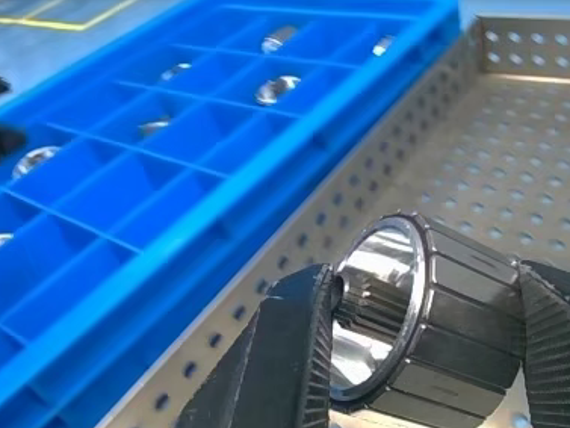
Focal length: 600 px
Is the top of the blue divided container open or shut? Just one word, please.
Open
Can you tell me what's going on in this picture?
A gripper holds a shiny, hollow metal cylinder over a perforated metal tray, beside a blue divided bin with small metal parts in some of its compartments.
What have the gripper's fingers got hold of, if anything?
A hollow, ridged metal cylinder
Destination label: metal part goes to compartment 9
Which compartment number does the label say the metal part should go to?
The label says it should go to compartment 9.
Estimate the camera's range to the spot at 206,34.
0.537 m.
